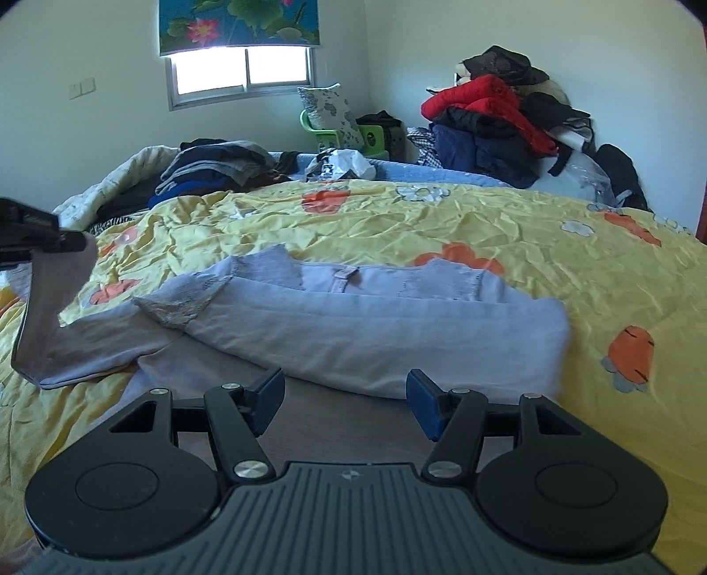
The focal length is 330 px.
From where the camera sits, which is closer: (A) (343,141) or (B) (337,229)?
(B) (337,229)

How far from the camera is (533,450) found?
5.7 centimetres

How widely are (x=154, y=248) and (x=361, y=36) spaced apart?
2.812 m

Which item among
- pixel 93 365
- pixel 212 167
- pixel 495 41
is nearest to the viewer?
pixel 93 365

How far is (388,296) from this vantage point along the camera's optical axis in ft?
0.984

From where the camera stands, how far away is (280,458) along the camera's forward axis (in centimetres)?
16.7

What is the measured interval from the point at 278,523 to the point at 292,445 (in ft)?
0.470

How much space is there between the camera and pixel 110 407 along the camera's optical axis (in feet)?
0.644

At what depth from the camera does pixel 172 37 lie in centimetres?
135.9

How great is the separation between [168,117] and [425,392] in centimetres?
222.7

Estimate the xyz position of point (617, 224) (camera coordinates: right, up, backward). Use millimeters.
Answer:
(496, 131, -444)

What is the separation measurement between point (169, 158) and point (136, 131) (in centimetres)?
95.9

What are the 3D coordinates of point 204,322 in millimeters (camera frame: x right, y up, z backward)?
(-126, -24, -270)

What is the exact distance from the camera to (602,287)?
0.285m

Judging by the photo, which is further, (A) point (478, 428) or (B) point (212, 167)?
(B) point (212, 167)

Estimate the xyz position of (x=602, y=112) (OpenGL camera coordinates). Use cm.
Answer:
(144.8, 104.1, -123.1)

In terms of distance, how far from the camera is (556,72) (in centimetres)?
132.1

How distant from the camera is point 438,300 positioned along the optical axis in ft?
0.922

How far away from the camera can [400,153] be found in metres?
2.351

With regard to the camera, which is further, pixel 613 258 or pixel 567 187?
pixel 567 187

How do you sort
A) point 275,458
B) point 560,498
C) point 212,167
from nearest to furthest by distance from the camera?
point 560,498 < point 275,458 < point 212,167

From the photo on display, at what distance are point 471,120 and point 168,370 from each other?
4.866 ft

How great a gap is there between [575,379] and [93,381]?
39.1cm
